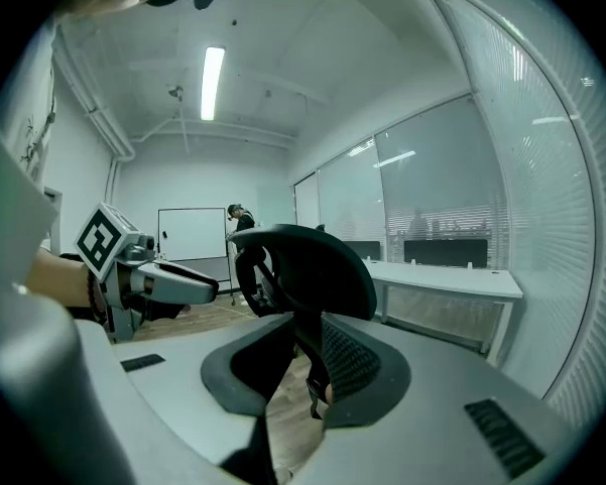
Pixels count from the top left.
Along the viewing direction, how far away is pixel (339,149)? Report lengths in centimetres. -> Approximately 216.1 cm.
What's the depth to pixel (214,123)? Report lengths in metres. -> Approximately 2.295 m.
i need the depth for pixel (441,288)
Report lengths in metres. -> Approximately 0.735 m.
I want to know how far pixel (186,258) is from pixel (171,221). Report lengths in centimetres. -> Approximately 77.1 cm.
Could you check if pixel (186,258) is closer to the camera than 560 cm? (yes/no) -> Yes.
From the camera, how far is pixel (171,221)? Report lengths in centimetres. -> Approximately 238.3 cm.
